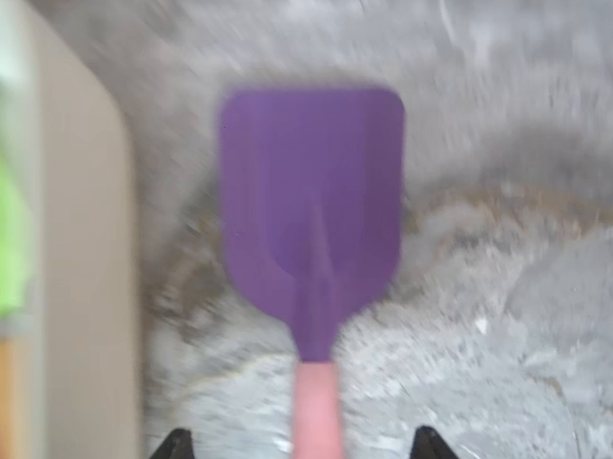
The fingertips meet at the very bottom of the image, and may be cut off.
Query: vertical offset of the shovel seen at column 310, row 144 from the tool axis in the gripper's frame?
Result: 48 millimetres up
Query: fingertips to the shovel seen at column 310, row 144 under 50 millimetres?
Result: nope
